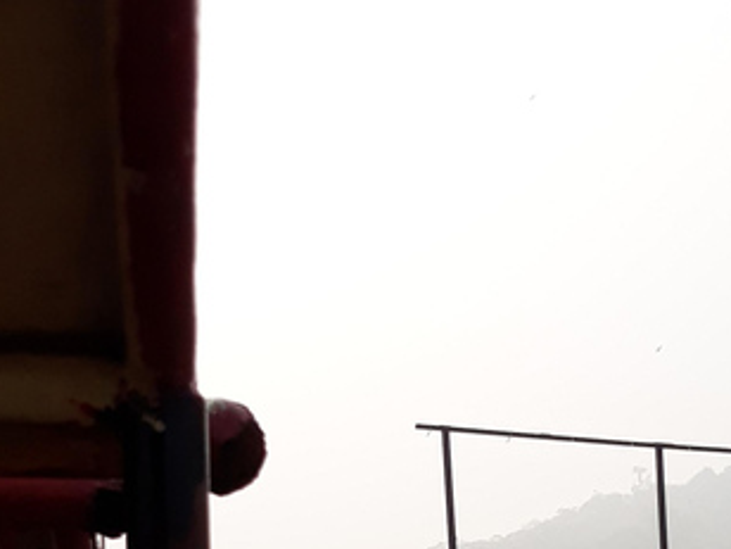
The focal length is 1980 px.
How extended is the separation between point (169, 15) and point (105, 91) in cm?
9

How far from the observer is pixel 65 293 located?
56.0 inches

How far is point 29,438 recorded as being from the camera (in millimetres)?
1468

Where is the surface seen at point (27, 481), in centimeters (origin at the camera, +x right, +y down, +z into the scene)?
(-27, 16, 162)

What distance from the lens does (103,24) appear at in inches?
48.7

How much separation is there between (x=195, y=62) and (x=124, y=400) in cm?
32

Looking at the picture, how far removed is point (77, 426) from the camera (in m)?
1.46

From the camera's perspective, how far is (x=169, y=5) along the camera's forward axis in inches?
47.3

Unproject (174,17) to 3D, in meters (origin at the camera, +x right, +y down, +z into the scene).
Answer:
(-0.11, -0.15, 1.21)

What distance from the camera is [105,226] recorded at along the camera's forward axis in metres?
1.37

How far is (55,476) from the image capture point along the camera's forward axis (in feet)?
5.04

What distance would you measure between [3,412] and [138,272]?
0.17m

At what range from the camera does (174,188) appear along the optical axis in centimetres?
131

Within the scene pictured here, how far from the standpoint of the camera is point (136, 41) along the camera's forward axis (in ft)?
4.00

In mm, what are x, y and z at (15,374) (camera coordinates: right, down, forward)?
(-252, 72, 1467)

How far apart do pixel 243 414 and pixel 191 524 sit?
0.37 feet
